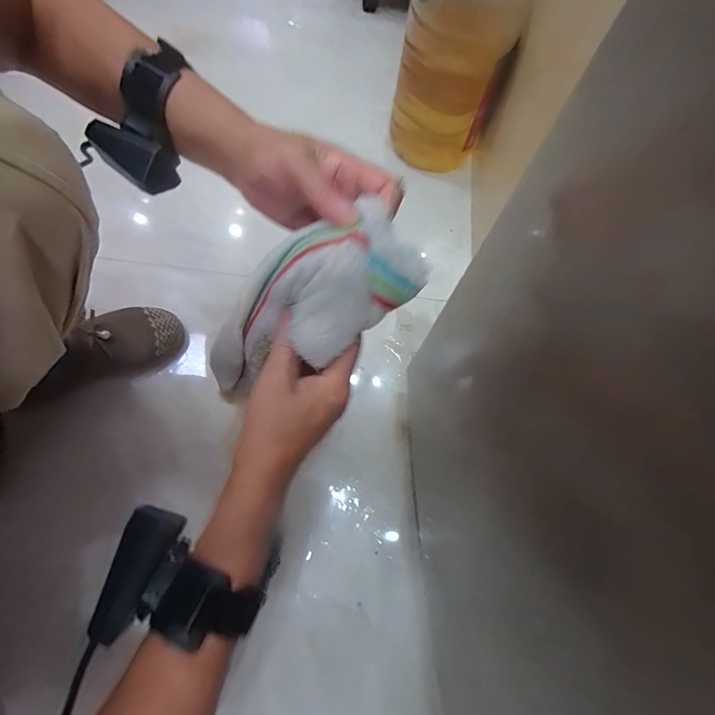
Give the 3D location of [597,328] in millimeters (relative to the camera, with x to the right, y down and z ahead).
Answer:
(274, -33, 447)

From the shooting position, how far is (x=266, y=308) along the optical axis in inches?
11.01

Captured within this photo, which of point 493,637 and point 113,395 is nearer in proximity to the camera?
point 493,637

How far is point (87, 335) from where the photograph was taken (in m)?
0.494

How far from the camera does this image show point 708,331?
1.203ft

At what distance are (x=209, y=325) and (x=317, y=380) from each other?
395mm

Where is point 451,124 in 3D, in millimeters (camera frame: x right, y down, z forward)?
(147, -366, 615)

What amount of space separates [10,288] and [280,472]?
184 millimetres

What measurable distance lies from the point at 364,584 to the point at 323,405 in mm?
342

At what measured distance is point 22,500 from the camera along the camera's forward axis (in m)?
0.507

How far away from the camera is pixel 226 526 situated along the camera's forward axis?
9.04 inches

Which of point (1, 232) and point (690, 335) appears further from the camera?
point (690, 335)

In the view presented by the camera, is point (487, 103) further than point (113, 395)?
Yes

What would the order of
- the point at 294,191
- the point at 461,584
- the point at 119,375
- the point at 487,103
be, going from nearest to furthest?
the point at 294,191 < the point at 461,584 < the point at 119,375 < the point at 487,103

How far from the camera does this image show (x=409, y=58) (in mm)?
566

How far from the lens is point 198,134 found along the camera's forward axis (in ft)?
0.929

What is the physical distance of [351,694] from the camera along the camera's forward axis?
17.37 inches

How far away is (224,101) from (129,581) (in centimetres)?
32.8

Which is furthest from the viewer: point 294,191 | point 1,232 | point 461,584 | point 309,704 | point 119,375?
point 119,375

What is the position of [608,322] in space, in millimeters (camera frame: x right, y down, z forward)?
(278, -39, 434)

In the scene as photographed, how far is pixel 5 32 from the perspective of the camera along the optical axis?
283 mm

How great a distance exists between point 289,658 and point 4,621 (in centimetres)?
33.2
